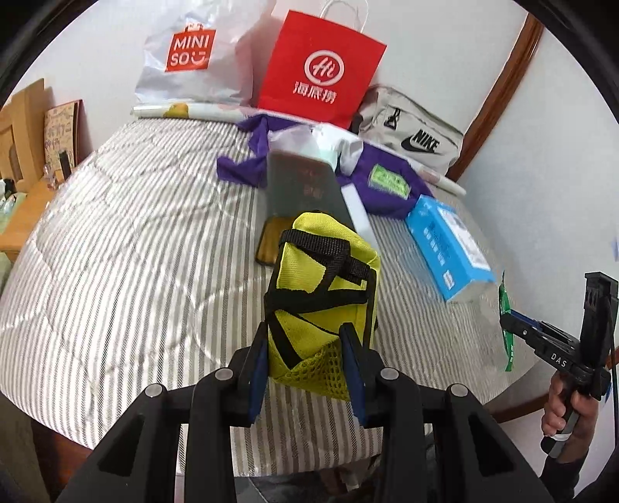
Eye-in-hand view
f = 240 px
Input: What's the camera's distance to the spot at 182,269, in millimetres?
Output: 187 millimetres
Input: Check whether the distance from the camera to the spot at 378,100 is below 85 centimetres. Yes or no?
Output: yes
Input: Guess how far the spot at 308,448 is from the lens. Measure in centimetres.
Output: 13.5 centimetres
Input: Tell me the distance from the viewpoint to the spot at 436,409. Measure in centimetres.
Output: 6.1 centimetres
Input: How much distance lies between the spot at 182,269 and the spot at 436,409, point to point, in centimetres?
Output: 20.2 centimetres
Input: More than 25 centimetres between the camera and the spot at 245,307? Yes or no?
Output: no
